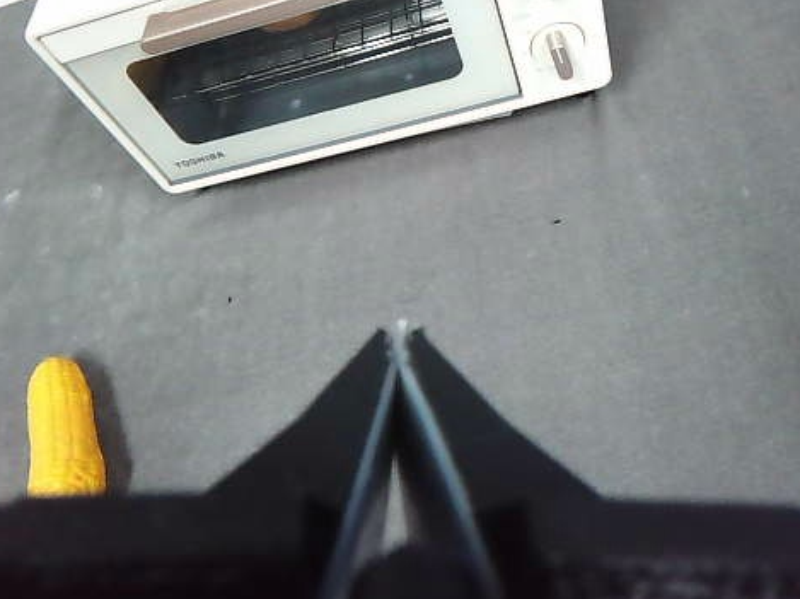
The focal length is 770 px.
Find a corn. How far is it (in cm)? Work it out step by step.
Location: (67, 454)
Endpoints: (28, 426), (94, 426)
Size in pixels = 94 - 28 = 66 px
Actual size ≈ 4.3 cm
Distance = focal length * actual size / size in pixels = 770 * 4.3 / 66 = 50.2 cm
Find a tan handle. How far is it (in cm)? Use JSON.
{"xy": [275, 2], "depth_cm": 45.2}
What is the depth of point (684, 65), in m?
0.58
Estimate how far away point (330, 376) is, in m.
0.51
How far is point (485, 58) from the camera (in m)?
0.53
